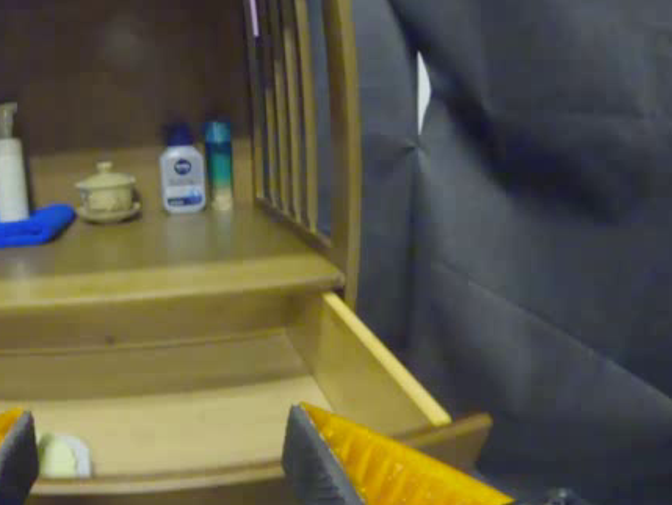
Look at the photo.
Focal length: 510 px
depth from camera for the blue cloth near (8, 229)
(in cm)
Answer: About 49.8 centimetres.
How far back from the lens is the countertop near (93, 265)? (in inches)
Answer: About 17.5 inches.
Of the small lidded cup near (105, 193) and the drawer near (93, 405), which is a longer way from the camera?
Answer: The small lidded cup.
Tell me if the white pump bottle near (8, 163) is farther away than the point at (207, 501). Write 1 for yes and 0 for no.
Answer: 1
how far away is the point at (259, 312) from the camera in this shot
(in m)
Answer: About 0.544 metres.
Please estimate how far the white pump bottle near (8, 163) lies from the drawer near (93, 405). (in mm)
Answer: About 398 millimetres.
